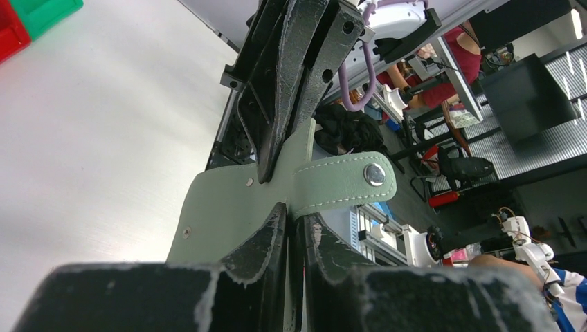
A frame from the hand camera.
Q1. How far into the scene is the surface at x=547, y=41, counting from the camera?
Options: 273.4 cm | 394.0 cm | 818.8 cm | 568.0 cm
A1. 394.0 cm

Q2. which one closer to camera, the surface at x=136, y=164 or the surface at x=231, y=149?
Options: the surface at x=231, y=149 | the surface at x=136, y=164
A2. the surface at x=136, y=164

Q3. what depth is the surface at x=191, y=151 at
Options: 56.3 cm | 109.8 cm
A3. 56.3 cm

Q4. Depth estimate for the surface at x=572, y=166, please.
Options: 133.3 cm | 213.4 cm | 83.3 cm | 341.5 cm
A4. 341.5 cm

Q5. Give an estimate of the distance between the surface at x=136, y=164 and the surface at x=191, y=151.
Options: 21.3 cm | 11.0 cm | 41.4 cm
A5. 11.0 cm

Q6. Distance from camera: which is greater, the surface at x=496, y=194 or the surface at x=228, y=143?
Options: the surface at x=228, y=143 | the surface at x=496, y=194
A6. the surface at x=496, y=194

Q7. How far are the surface at x=496, y=194 and the surface at x=231, y=149 from each other?
Options: 270.2 cm | 442.0 cm
A7. 442.0 cm

